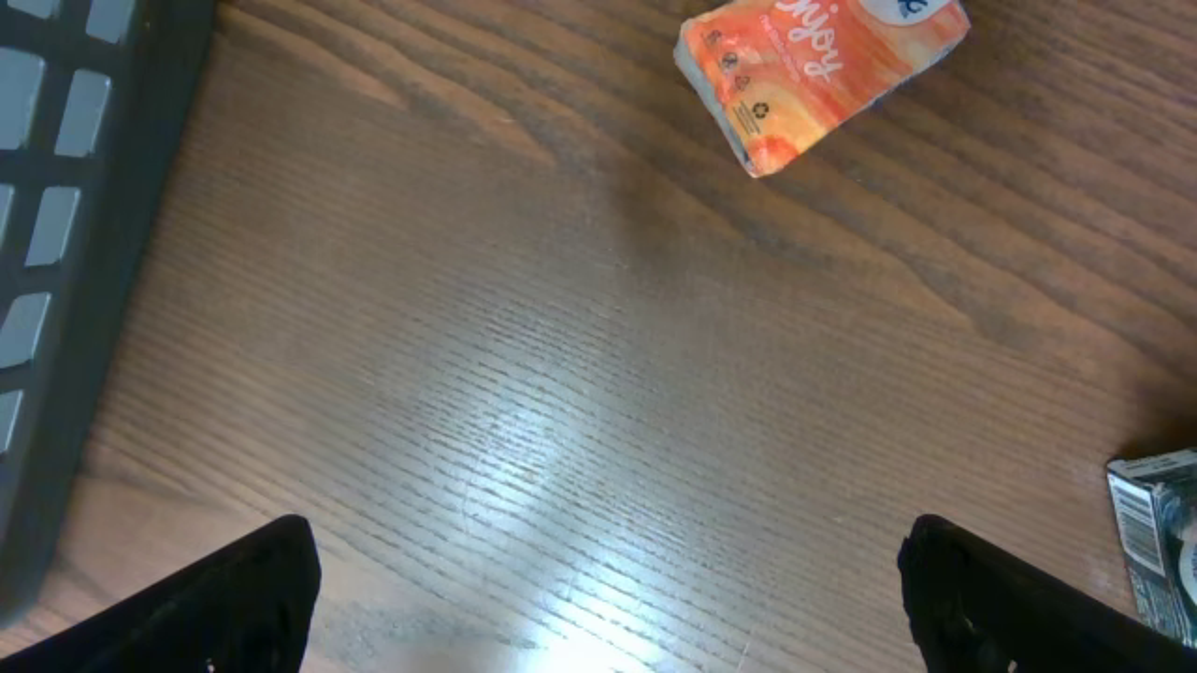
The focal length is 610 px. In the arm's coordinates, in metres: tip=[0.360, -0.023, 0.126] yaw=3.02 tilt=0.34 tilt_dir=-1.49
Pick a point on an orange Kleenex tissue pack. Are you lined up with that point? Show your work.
Orange Kleenex tissue pack: pixel (788, 62)
Where the gripper would land: (627, 383)
Gap right in the image ≈ 0.048 m
Gap up in the image ≈ 0.105 m
Image right, in the arm's axes = (cos(yaw), sin(yaw)) = (cos(3.02), sin(3.02)) = (-0.993, 0.121)
Image up, in the arm's axes = (-sin(yaw), cos(yaw)) = (-0.121, -0.993)
Move = gap right × image right + gap up × image up = 0.048 × (-0.993, 0.121) + 0.105 × (-0.121, -0.993) = (-0.060, -0.098) m
Goal = tip + move = (0.360, -0.023) + (-0.060, -0.098) = (0.300, -0.121) m
Length of the move = √((-0.060)² + (-0.098)²) = 0.115 m
Lined up (within 0.02 m)? 0.115 ≥ 0.02, so no
